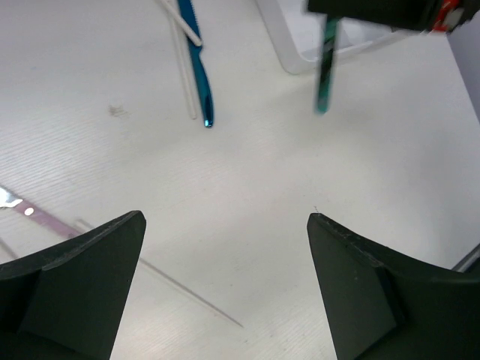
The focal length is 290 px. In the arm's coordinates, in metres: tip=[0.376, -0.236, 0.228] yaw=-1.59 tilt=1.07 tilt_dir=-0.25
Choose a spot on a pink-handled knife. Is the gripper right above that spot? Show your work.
Pink-handled knife: at (10, 200)
Where the gripper would land: (162, 222)
Offset right in the image ≈ -0.148 m
Offset up in the image ≈ 0.019 m
Image right, in the arm's axes = (cos(yaw), sin(yaw)) = (cos(-1.59), sin(-1.59)) = (-0.019, -1.000)
Image up, in the arm's axes = (-sin(yaw), cos(yaw)) = (1.000, -0.019)
Move = offset right × image right + offset up × image up = -0.148 × (-0.019, -1.000) + 0.019 × (1.000, -0.019) = (0.022, 0.148) m
New position = tip + move = (0.376, -0.236) + (0.022, 0.148) = (0.398, -0.088) m
Length of the move = √(0.022² + 0.148²) = 0.150 m
Lined up (within 0.02 m)? 0.150 ≥ 0.02, so no
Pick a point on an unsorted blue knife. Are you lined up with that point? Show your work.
Unsorted blue knife: at (204, 101)
Where the gripper would land: (162, 222)
Offset right in the image ≈ 0.042 m
Offset up in the image ≈ 0.149 m
Image right, in the arm's axes = (cos(yaw), sin(yaw)) = (cos(-1.59), sin(-1.59)) = (-0.019, -1.000)
Image up, in the arm's axes = (-sin(yaw), cos(yaw)) = (1.000, -0.019)
Move = offset right × image right + offset up × image up = 0.042 × (-0.019, -1.000) + 0.149 × (1.000, -0.019) = (0.148, -0.045) m
New position = tip + move = (0.376, -0.236) + (0.148, -0.045) = (0.524, -0.281) m
Length of the move = √(0.148² + (-0.045)²) = 0.155 m
Lined up (within 0.02 m)? 0.155 ≥ 0.02, so no
